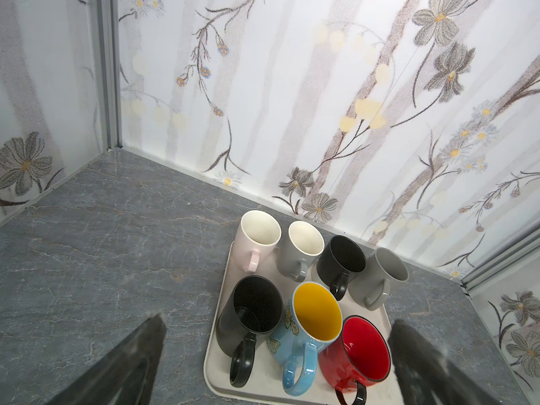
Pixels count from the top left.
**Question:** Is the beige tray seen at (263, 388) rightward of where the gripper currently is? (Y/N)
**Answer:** N

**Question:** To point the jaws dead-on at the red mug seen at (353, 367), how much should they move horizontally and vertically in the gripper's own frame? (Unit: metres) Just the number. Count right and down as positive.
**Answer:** 0.112, 0.258

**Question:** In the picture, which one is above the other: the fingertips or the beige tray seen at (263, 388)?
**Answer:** the fingertips

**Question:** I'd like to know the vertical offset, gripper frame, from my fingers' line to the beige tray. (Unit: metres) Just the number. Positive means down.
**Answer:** 0.296

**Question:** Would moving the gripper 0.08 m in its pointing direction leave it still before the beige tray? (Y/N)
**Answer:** Y

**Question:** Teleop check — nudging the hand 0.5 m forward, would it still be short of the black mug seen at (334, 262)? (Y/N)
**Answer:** N

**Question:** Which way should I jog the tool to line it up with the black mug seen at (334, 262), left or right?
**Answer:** right

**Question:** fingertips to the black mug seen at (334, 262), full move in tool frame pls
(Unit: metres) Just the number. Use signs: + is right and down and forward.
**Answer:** 0.118, 0.212, 0.279

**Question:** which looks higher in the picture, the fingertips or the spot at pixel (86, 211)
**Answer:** the spot at pixel (86, 211)

